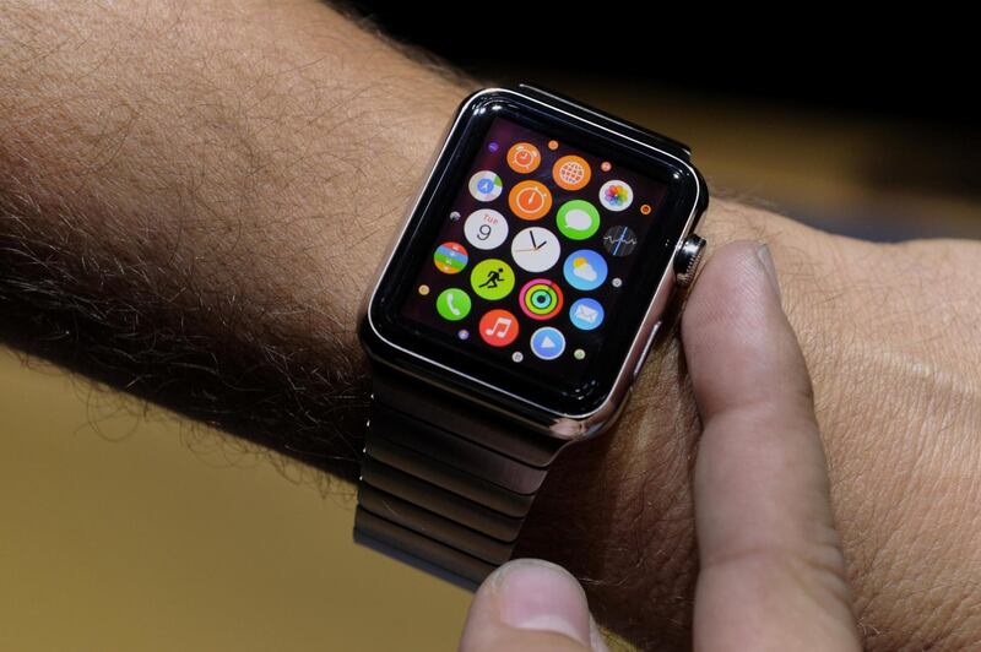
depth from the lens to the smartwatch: 9.3 inches.
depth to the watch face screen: 9.4 inches.
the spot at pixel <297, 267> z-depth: 9.8 inches.
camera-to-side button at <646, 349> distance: 9.2 inches.
